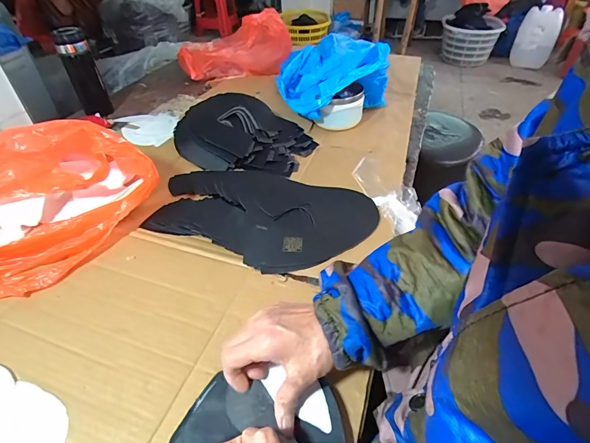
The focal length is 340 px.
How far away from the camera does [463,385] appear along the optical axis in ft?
0.45

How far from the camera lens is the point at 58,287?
1.537 ft

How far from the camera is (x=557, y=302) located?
0.348ft

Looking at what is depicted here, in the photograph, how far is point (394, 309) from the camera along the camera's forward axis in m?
0.33

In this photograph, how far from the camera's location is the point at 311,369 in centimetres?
32.8

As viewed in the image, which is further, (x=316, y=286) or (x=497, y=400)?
(x=316, y=286)

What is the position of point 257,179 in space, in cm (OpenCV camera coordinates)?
(-7.0, -7.8, 63.6)

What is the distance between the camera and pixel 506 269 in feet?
0.48

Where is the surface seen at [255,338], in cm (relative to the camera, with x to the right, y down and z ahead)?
(-3.8, 11.4, 33.8)

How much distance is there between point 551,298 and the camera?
10.9 centimetres

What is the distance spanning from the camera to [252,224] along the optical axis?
543mm

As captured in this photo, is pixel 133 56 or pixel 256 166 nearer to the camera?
pixel 256 166

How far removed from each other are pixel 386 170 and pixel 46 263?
1.910 ft

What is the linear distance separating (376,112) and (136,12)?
7.023 ft

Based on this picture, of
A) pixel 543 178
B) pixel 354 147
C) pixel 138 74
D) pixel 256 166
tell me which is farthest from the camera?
pixel 138 74

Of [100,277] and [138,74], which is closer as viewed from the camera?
[100,277]

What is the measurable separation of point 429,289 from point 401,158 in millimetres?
435

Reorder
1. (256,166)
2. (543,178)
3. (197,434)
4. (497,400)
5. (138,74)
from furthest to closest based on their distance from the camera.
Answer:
(138,74) → (256,166) → (197,434) → (543,178) → (497,400)

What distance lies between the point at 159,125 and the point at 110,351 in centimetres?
55.9

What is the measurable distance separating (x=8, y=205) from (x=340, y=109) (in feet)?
2.10

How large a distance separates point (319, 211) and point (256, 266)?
14.2 centimetres

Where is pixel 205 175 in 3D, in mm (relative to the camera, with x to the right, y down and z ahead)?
(-172, -89, 658)

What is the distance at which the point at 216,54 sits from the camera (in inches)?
37.69
